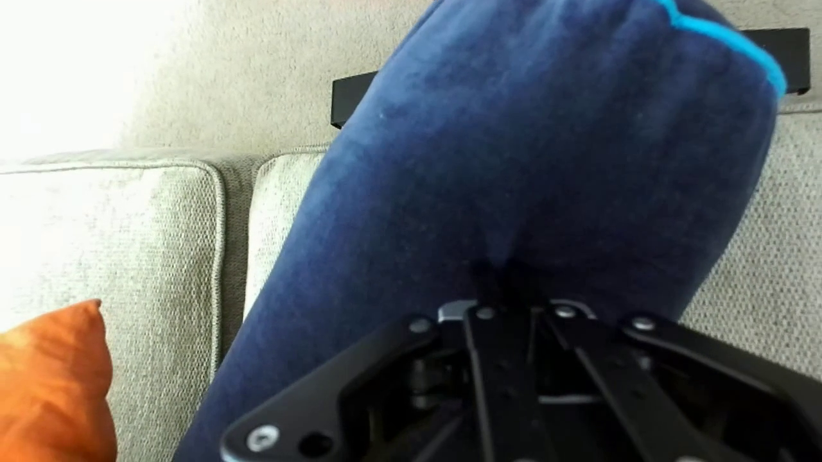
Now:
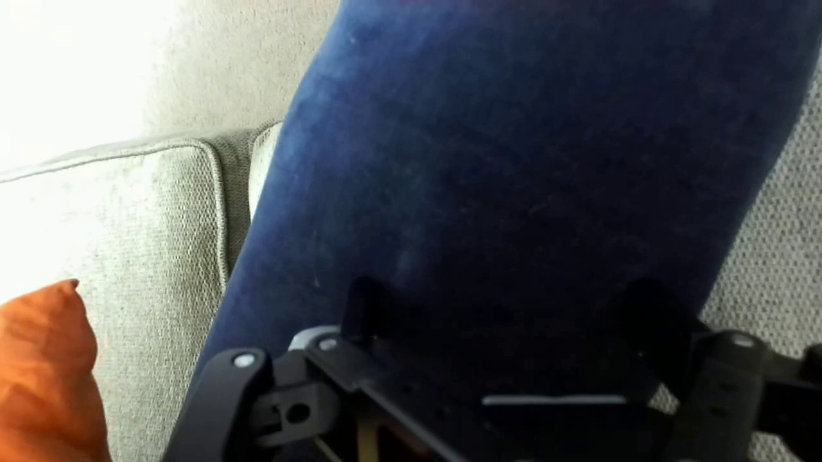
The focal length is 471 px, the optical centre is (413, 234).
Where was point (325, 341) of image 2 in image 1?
on the gripper
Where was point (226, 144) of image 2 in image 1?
[231, 169]
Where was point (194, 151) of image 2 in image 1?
[199, 173]
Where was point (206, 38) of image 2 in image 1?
[193, 47]
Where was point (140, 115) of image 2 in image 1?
[112, 113]
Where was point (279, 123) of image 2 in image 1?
[285, 157]
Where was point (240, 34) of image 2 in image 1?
[230, 48]
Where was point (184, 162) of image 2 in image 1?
[188, 182]
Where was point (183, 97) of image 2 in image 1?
[161, 102]
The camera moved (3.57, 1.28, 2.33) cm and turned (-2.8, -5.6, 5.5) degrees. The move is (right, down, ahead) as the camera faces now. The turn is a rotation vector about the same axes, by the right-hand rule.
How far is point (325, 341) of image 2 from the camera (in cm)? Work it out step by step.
Match in image 1: it moves with the camera, so can't triangulate
Depth ≈ 11.5 cm
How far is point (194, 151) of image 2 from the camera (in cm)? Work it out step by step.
Match in image 1: (199, 173)
Lens distortion: small
Without the rotation = (199, 173) rotated by (2.8, 5.6, -5.5) degrees = (245, 170)
Parallax in x = 245 - 194 = 51 px
Pixels from centre = 245 - 413 = -168 px
Depth = (focal length × move right - pixels from centre × move ahead) / parallax = (471 × 3.57 - (-168) × 2.33) / 51 = (1681.47 - (-391.44)) / 51 = 2072.91 / 51 = 40.6 cm
